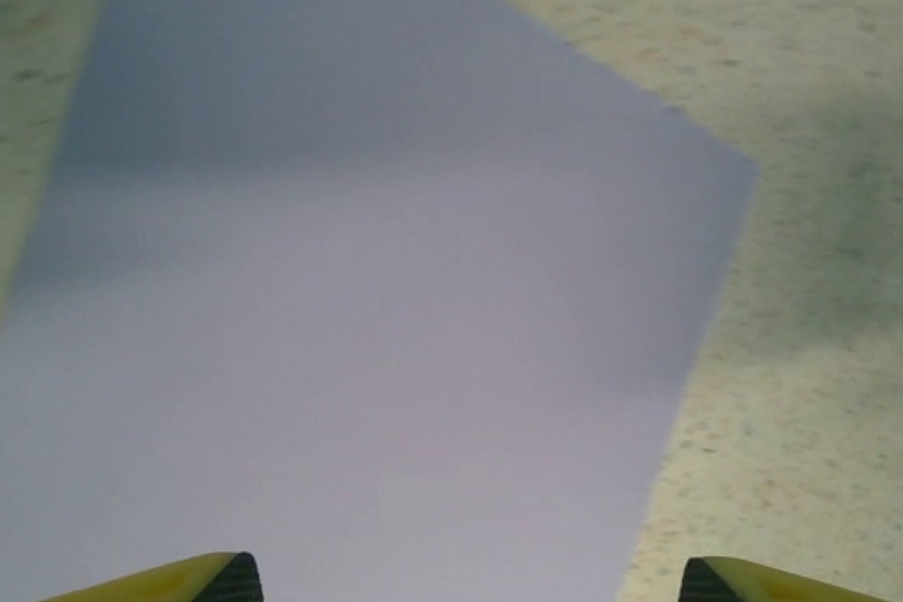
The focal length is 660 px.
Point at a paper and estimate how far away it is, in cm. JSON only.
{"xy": [364, 297], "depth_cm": 16.9}
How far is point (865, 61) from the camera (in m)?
0.246
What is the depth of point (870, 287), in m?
0.271
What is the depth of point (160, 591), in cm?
7.7
